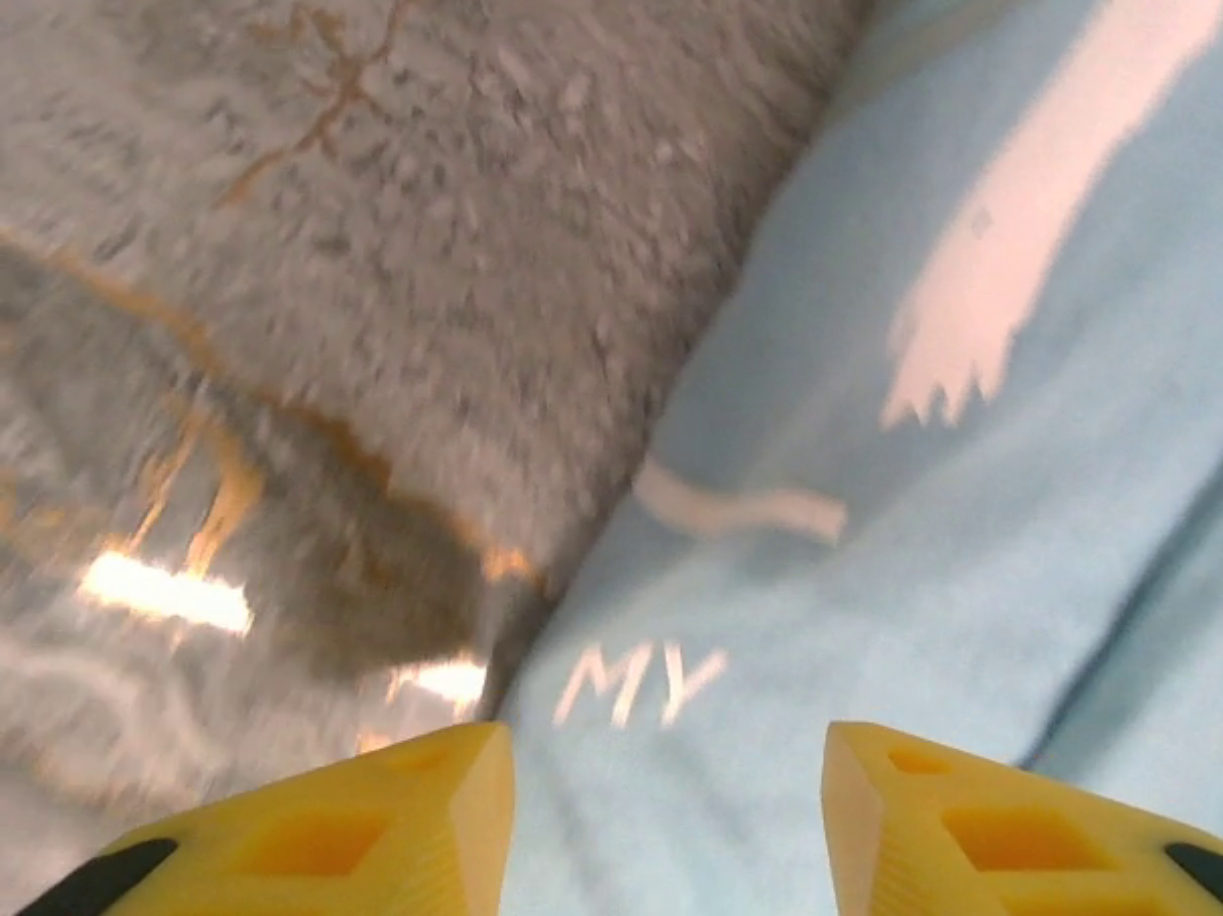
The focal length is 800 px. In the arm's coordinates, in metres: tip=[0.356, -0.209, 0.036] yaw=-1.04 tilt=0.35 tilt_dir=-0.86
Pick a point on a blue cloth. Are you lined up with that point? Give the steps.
Blue cloth: at (957, 499)
Spot straight below the gripper: (620, 672)
Offset right in the image ≈ 0.051 m
Offset up in the image ≈ 0.019 m
Image right, in the arm's axes = (cos(yaw), sin(yaw)) = (cos(-1.04), sin(-1.04)) = (0.506, -0.862)
Image up, in the arm's axes = (-sin(yaw), cos(yaw)) = (0.862, 0.506)
Move = offset right · image right + offset up · image up = 0.051 · (0.506, -0.862) + 0.019 · (0.862, 0.506) = (0.042, -0.034) m
Goal = tip + move = (0.356, -0.209) + (0.042, -0.034) = (0.398, -0.243) m
Length of the move = √(0.042² + (-0.034)²) = 0.054 m
Lined up (within 0.02 m)? 0.054 ≥ 0.02, so no
